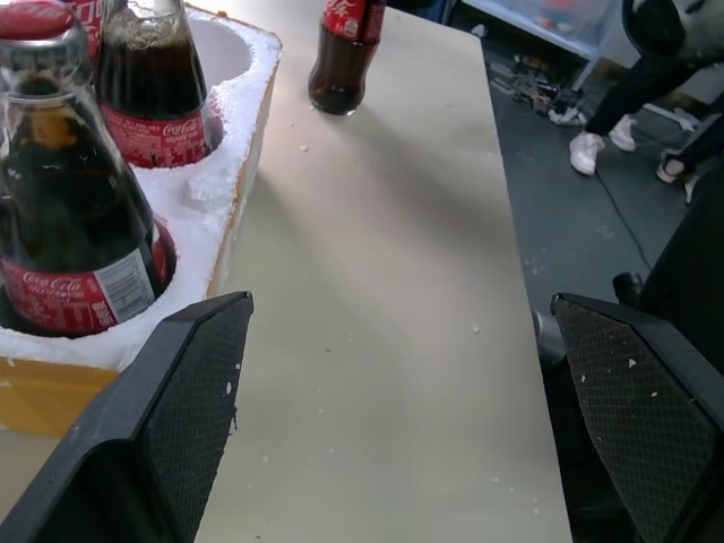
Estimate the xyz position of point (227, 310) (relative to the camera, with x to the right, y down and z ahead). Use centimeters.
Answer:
(-2.7, 0.8, 8.8)

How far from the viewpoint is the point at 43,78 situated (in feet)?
0.34

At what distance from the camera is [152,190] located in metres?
0.19

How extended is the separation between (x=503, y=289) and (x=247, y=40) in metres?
0.25

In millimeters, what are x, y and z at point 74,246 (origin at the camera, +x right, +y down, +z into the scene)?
(-87, -8, 133)

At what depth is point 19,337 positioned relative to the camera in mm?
136

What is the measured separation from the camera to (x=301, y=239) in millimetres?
317

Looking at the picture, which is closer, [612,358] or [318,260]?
[612,358]

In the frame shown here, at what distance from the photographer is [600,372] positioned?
0.273 feet

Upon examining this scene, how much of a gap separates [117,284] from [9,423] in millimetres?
93

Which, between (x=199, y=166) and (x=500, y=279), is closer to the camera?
(x=199, y=166)

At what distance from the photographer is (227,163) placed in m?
0.21

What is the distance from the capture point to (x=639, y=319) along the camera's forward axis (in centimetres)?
7.8

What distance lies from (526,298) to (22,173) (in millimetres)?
326

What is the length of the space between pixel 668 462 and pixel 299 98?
419mm

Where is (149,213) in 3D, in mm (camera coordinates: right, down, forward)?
(-75, -21, 155)

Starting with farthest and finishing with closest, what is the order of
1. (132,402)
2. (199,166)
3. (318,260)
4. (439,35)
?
(439,35), (318,260), (199,166), (132,402)

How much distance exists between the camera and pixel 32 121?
0.11 metres

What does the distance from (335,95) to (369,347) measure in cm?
26.0

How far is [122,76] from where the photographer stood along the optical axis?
7.42 inches

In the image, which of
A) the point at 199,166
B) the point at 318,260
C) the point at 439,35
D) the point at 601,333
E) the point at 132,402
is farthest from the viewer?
the point at 439,35

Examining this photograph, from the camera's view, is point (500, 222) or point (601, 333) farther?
point (500, 222)

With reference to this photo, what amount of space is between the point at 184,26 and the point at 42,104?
0.351 ft
